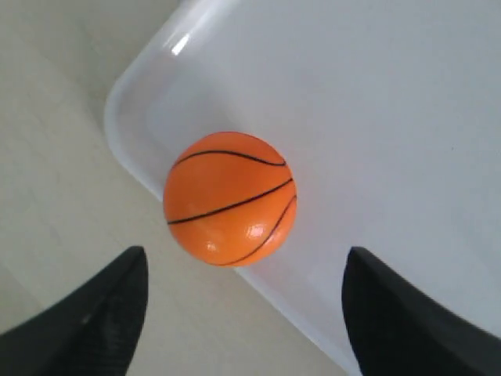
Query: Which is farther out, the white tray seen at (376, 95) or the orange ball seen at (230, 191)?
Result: white tray
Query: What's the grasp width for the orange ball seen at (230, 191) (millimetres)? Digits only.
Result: 53
